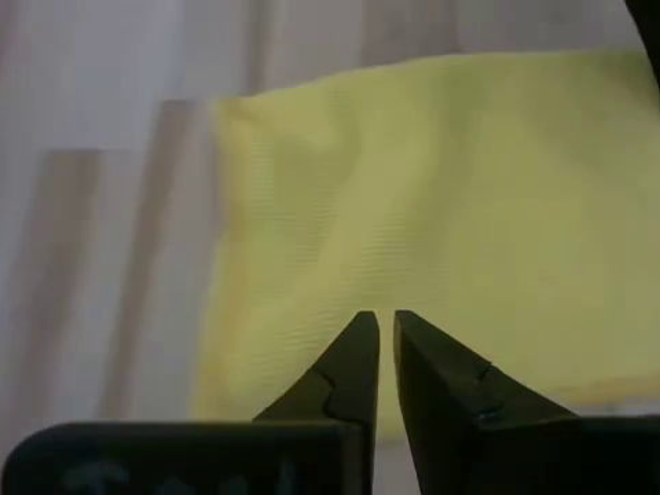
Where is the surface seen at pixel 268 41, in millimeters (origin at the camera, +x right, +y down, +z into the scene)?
(-29, -98, 214)

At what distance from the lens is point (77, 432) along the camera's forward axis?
0.117ft

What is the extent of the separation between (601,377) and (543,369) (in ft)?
0.07

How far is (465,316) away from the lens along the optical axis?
0.530 ft

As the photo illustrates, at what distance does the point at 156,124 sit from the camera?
19.4cm

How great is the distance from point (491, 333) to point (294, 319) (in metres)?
0.07

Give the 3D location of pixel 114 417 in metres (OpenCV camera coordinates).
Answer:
(-0.070, 0.055, 0.145)

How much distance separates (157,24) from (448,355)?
0.705ft

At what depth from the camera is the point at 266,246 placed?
0.17 meters

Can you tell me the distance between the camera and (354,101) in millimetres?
201

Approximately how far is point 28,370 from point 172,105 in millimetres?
119

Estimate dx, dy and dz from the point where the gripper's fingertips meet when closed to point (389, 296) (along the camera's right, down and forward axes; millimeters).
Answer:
(10, -1, 55)

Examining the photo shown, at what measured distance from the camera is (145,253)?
170mm

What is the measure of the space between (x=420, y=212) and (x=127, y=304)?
0.379 ft

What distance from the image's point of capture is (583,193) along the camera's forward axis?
0.18 meters

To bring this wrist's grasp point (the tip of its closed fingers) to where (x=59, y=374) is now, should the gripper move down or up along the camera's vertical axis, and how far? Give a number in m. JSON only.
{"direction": "down", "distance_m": 0.024}

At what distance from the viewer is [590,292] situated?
0.546ft

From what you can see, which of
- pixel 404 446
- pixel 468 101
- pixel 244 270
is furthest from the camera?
pixel 468 101

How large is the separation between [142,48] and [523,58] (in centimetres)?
18.1

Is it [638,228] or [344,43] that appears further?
[344,43]

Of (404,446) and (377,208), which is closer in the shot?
(404,446)

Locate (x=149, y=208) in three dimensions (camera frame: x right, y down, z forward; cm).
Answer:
(-7.1, -1.5, 17.7)

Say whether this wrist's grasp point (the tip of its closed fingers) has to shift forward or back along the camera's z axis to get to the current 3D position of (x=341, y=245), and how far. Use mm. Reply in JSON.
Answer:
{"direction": "forward", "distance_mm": 63}

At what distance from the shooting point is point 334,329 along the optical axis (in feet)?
0.52

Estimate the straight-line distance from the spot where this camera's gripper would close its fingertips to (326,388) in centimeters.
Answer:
4.4

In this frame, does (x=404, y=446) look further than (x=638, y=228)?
No

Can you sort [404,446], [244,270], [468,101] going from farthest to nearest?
[468,101] → [244,270] → [404,446]
